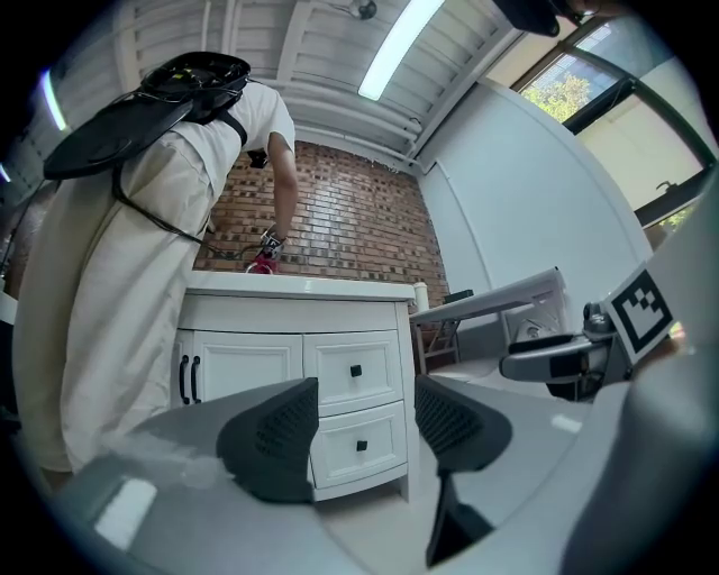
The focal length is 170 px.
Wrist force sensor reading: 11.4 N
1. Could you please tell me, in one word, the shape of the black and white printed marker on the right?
Square
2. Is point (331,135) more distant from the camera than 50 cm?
yes
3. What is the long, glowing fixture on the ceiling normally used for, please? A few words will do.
Lighting the room
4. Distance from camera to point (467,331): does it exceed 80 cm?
yes
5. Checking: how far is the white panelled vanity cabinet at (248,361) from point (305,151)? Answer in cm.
171.2 cm
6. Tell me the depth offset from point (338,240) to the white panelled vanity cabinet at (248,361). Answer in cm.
-72.7 cm
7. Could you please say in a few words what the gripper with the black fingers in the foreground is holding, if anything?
Nothing, it's empty
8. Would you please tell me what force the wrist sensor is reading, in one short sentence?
The wrist force sensor reads 11.4 N.
